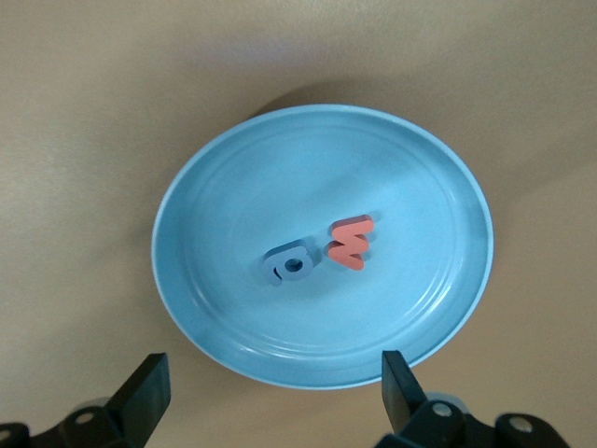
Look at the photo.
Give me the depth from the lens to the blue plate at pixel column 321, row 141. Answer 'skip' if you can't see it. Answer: about 7.7 inches
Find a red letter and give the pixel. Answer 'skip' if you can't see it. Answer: column 350, row 243
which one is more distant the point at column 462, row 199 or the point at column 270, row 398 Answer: the point at column 270, row 398
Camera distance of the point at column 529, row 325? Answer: about 10.3 inches
